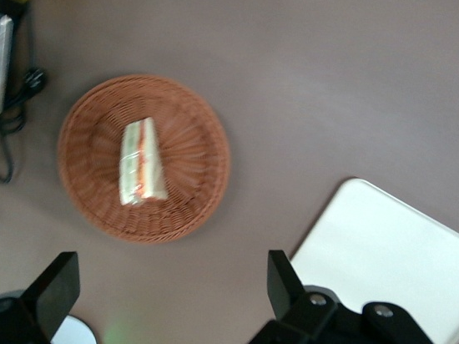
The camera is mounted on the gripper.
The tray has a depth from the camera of 0.62 m.
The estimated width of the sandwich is 0.07 m.
